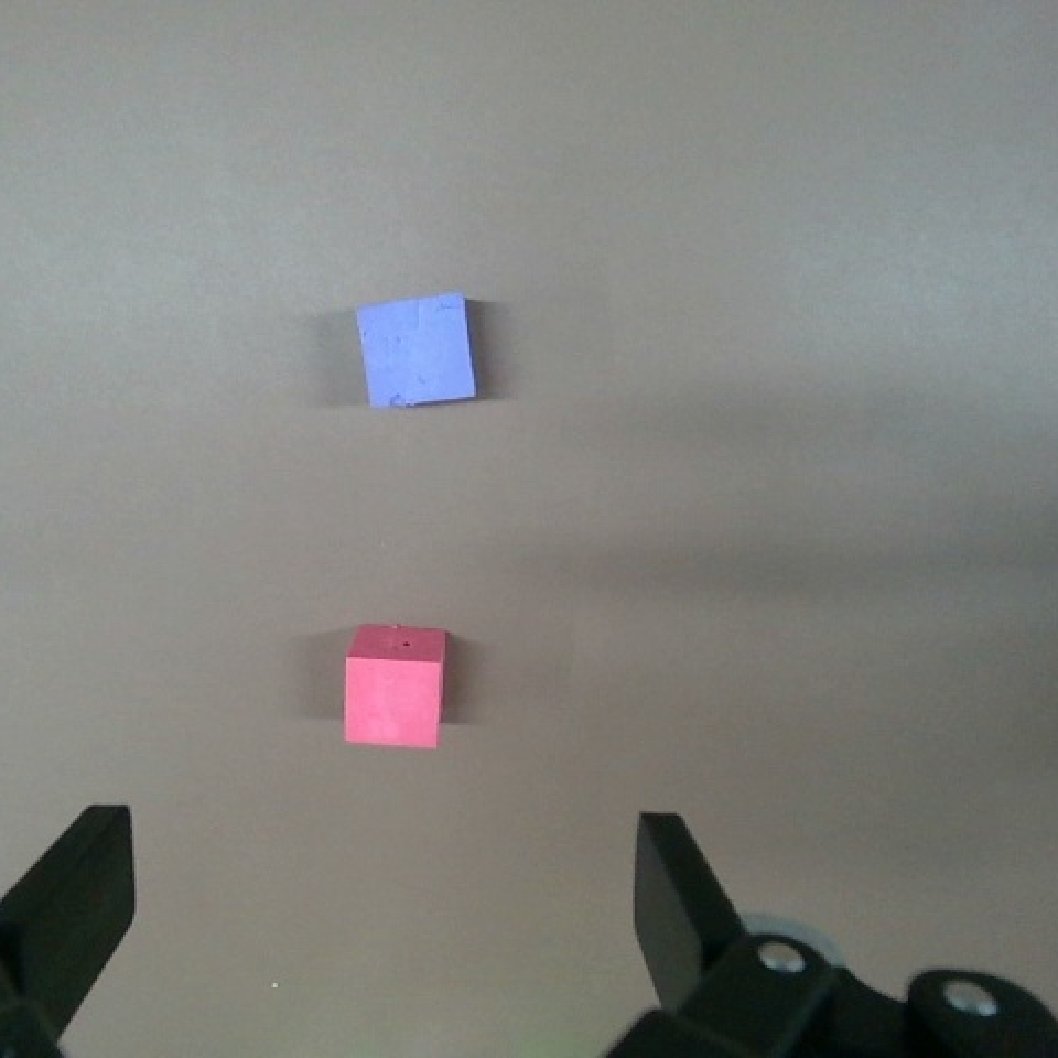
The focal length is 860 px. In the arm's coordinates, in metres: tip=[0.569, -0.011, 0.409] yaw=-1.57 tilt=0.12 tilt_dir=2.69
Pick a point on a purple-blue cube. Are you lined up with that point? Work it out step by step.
Purple-blue cube: pixel (415, 340)
Going straight down, the gripper lands at: (455, 512)
Error right in the picture ≈ -0.019 m
Error up in the picture ≈ 0.110 m
Picture right, in the arm's axes = (cos(yaw), sin(yaw)) = (cos(-1.57), sin(-1.57)) = (0.001, -1.000)
Picture up, in the arm's axes = (-sin(yaw), cos(yaw)) = (1.000, 0.001)
Move = error right × picture right + error up × picture up = -0.019 × (0.001, -1.000) + 0.110 × (1.000, 0.001) = (0.110, 0.019) m
New position = tip + move = (0.569, -0.011) + (0.110, 0.019) = (0.679, 0.008) m
Length of the move = √(0.110² + 0.019²) = 0.112 m
Lined up (within 0.02 m)? 0.112 ≥ 0.02, so no
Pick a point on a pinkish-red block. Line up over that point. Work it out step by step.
Pinkish-red block: pixel (395, 662)
Going straight down, the gripper lands at: (455, 512)
Error right in the picture ≈ -0.037 m
Error up in the picture ≈ -0.085 m
Picture right, in the arm's axes = (cos(yaw), sin(yaw)) = (cos(-1.57), sin(-1.57)) = (0.001, -1.000)
Picture up, in the arm's axes = (-sin(yaw), cos(yaw)) = (1.000, 0.001)
Move = error right × picture right + error up × picture up = -0.037 × (0.001, -1.000) + (-0.085) × (1.000, 0.001) = (-0.085, 0.037) m
New position = tip + move = (0.569, -0.011) + (-0.085, 0.037) = (0.484, 0.026) m
Length of the move = √((-0.085)² + 0.037²) = 0.093 m
Lined up before moving (within 0.02 m)? 0.093 ≥ 0.02, so no
